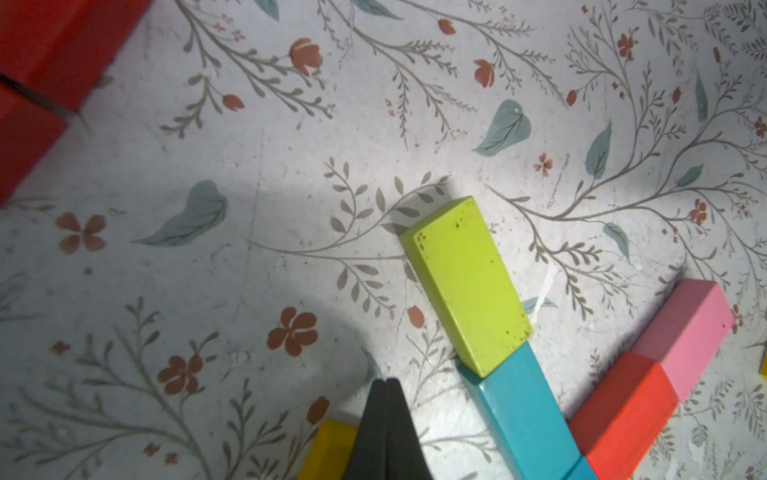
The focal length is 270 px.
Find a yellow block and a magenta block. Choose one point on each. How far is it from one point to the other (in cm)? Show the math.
Yellow block: pixel (448, 244), depth ≈ 9.8 cm
Magenta block: pixel (683, 337), depth ≈ 14.0 cm
Gap in the image plane ≈ 14.1 cm
Depth gap = 14.0 − 9.8 = 4.2 cm
Distance = √(gap in the image plane² + depth gap²) = √(14.1² + 4.2²) = 14.7 cm
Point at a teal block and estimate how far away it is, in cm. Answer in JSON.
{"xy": [512, 395], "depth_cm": 10.7}
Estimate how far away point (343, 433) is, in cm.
9.4
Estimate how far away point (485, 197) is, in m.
0.12
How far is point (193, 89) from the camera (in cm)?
8.7
